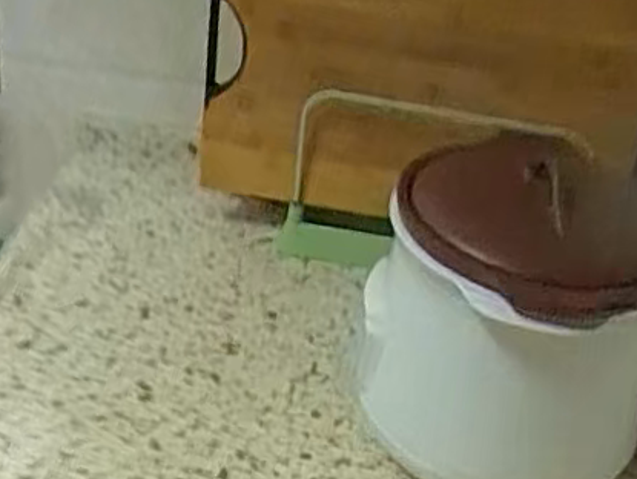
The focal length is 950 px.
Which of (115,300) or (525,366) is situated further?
(115,300)

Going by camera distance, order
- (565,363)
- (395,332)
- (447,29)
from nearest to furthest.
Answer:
(565,363) < (395,332) < (447,29)

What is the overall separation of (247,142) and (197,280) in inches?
5.47

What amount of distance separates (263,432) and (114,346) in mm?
153

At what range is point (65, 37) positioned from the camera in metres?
1.107

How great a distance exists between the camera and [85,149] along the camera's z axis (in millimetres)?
1038

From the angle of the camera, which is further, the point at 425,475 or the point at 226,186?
the point at 226,186

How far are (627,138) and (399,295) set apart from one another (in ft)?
1.279

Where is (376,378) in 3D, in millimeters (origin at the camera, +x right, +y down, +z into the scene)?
(42, 99, 679)

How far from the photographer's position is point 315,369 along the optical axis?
78.8 centimetres

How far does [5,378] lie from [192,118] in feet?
1.314

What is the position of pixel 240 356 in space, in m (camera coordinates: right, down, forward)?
(-0.065, 0.098, 0.789)

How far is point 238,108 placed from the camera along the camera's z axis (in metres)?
0.884

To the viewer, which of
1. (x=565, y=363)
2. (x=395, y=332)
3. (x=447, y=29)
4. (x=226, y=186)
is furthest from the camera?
(x=226, y=186)

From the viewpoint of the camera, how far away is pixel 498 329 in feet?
1.850

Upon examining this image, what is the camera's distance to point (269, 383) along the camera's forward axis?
76.5 centimetres

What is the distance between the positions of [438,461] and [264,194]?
1.228 feet

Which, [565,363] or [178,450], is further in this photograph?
[178,450]

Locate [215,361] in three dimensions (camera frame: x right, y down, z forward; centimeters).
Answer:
(-8.5, 10.0, 78.1)

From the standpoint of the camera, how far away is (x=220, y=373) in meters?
0.770

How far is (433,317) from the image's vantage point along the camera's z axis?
60.7 centimetres

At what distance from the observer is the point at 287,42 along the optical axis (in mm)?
893

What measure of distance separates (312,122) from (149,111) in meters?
0.257
